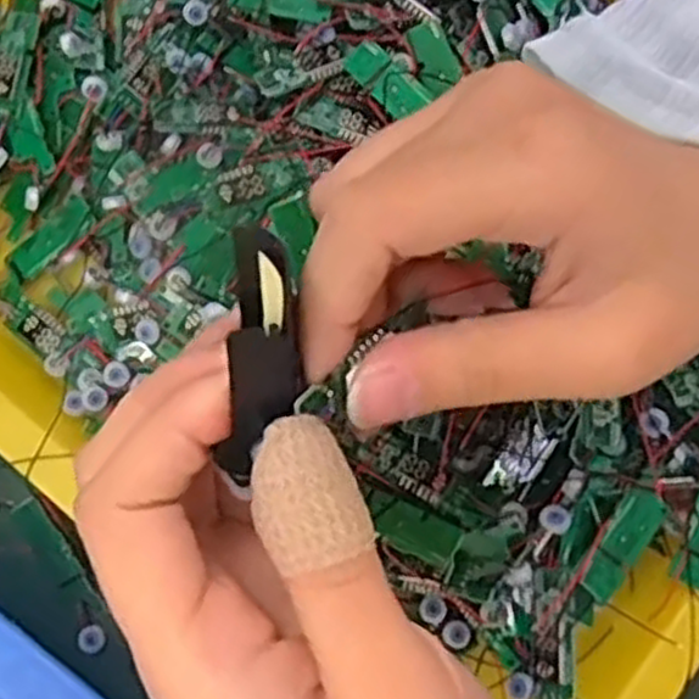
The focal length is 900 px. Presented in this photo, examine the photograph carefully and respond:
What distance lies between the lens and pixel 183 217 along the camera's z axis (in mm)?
285

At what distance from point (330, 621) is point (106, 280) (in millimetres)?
170

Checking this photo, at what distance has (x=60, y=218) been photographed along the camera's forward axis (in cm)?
29.5

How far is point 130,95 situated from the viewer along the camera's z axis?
0.290 m

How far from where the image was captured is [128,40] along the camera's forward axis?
295 millimetres

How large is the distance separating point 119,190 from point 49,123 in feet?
0.113

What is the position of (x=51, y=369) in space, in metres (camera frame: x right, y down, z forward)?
(-0.096, 0.006, 0.286)

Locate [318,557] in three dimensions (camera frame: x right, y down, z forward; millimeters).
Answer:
(-6, 36, 160)

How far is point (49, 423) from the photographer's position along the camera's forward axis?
27.4 centimetres

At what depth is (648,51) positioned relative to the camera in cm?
23.8

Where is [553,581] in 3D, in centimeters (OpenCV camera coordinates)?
(5.7, 6.4, 26.1)

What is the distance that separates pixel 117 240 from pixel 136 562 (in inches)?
6.35

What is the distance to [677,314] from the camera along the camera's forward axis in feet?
0.587

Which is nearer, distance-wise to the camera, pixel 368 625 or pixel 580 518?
pixel 368 625

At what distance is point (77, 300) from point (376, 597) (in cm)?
17.4

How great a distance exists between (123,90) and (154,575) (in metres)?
0.186

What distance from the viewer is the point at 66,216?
0.968ft

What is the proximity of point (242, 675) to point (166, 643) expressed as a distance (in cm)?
1.4

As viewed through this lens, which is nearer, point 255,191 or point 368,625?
point 368,625

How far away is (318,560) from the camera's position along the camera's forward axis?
16.0 cm
